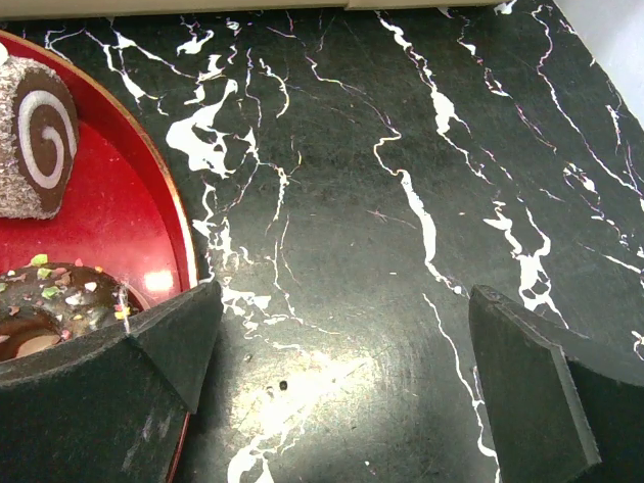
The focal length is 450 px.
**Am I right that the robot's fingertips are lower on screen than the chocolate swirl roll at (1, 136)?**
yes

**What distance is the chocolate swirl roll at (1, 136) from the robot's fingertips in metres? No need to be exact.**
0.13 m

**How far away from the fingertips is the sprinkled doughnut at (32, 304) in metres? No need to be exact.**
0.10 m

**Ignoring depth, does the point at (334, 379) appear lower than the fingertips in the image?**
yes

